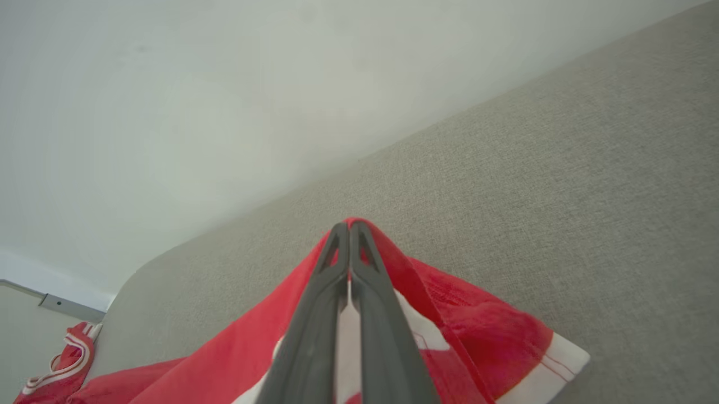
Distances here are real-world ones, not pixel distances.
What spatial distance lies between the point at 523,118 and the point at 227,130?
1.529ft

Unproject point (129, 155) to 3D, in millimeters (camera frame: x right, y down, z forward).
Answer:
(-463, -136, 533)

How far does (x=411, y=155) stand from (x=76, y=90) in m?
0.574

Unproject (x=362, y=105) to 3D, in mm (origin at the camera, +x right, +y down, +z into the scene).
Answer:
(3, -196, 456)

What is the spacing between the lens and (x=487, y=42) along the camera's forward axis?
0.383 m

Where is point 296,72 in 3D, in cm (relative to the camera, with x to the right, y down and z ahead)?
(-9.8, -23.4, 42.0)

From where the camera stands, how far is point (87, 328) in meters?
0.497

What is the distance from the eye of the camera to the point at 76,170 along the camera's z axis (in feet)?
1.839

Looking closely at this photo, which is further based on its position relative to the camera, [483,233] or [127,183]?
[127,183]

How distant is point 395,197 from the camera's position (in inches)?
10.98

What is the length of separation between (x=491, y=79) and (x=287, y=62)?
315 mm

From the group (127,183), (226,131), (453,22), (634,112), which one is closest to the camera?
(634,112)

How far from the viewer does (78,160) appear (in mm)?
540

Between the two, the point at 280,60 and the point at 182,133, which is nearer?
the point at 280,60

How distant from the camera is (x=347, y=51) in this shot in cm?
39.8

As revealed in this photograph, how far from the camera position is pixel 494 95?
435 mm

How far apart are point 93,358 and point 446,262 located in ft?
2.001

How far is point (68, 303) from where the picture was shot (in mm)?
915

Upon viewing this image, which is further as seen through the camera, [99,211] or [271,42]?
[99,211]

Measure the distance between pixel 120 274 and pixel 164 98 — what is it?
2.285 feet

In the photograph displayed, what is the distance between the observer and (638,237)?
0.151 metres

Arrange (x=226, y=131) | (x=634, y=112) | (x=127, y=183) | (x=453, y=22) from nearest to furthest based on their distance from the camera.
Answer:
(x=634, y=112) < (x=453, y=22) < (x=226, y=131) < (x=127, y=183)

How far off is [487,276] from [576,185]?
9.1cm
